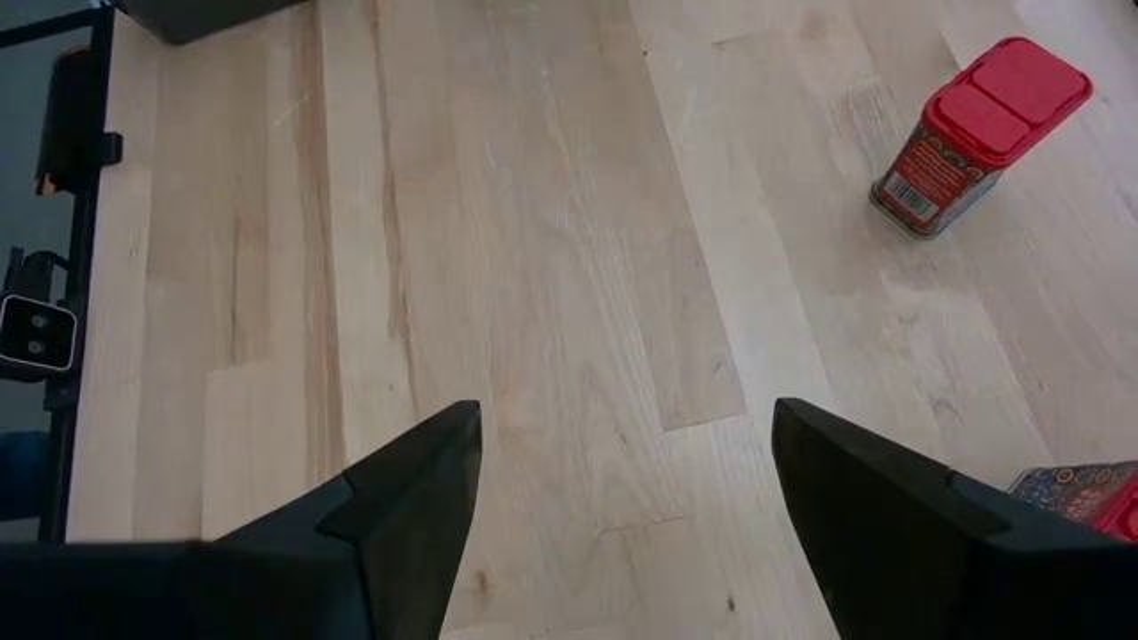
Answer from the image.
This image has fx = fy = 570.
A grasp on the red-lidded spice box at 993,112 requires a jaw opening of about 0.046m.
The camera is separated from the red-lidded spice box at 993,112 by 0.262m.
